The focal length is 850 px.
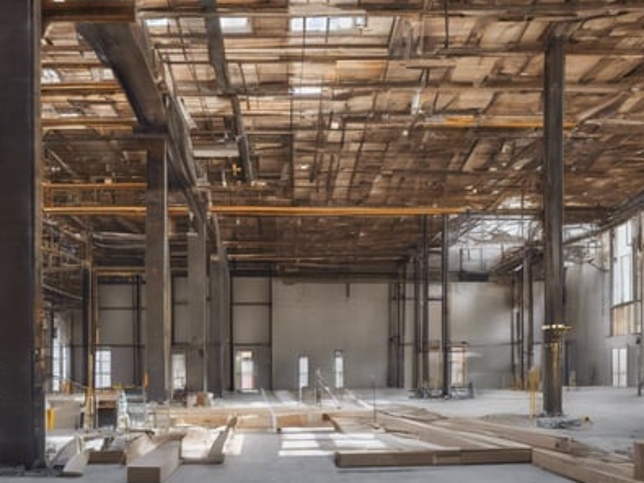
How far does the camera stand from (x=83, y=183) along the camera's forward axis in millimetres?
33283

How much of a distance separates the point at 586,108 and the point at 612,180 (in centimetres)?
1146

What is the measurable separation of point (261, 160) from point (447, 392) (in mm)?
12808

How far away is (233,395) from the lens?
45.6 metres

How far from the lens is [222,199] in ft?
129

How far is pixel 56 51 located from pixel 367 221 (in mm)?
26322

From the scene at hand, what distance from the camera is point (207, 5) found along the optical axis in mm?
18142

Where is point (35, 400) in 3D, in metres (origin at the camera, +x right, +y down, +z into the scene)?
(-4.10, 2.27, 12.22)

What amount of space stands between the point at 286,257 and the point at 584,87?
30994 mm

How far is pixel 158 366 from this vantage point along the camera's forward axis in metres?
24.3

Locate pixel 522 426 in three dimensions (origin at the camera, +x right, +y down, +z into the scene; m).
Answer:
(4.57, 4.21, 19.27)

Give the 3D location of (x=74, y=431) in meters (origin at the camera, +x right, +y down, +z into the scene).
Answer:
(-5.72, 4.39, 19.76)

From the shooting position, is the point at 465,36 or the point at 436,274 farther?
the point at 436,274

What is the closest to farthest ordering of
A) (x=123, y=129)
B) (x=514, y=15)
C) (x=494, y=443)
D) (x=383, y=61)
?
(x=494, y=443) → (x=514, y=15) → (x=383, y=61) → (x=123, y=129)

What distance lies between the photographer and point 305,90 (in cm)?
2577

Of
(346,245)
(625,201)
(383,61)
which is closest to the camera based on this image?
(383,61)

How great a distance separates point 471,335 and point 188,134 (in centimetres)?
3571

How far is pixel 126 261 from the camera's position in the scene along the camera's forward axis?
183 ft

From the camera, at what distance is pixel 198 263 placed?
114ft

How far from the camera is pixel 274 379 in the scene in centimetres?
5697

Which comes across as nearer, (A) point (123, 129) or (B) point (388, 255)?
(A) point (123, 129)

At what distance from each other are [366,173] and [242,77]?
12700 mm
